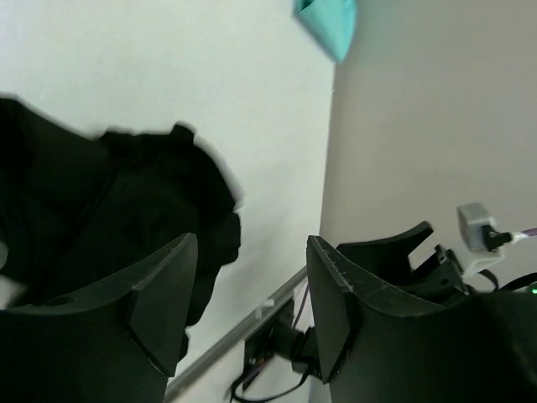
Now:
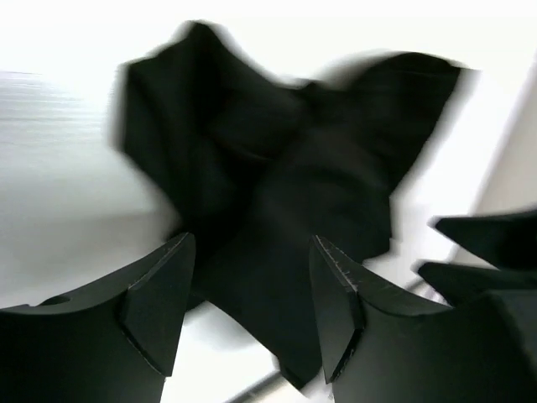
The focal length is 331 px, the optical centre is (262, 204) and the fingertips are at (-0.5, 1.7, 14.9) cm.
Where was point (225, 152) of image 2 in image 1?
[43, 197]
